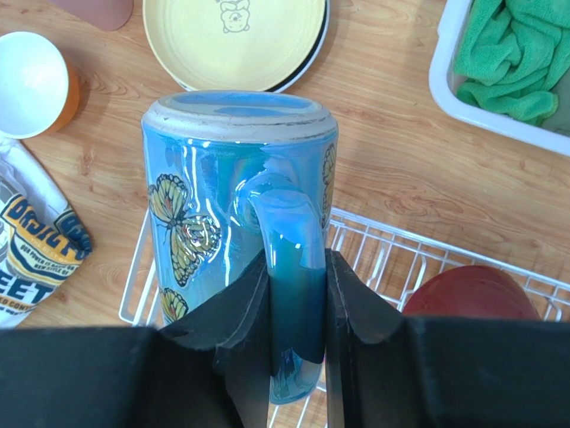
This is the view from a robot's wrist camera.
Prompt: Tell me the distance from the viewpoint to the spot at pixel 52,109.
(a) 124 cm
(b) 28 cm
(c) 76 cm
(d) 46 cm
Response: (d)

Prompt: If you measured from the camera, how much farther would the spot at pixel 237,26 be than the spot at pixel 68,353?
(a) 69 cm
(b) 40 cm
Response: (b)

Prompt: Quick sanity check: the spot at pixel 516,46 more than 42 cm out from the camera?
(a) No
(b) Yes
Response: (a)

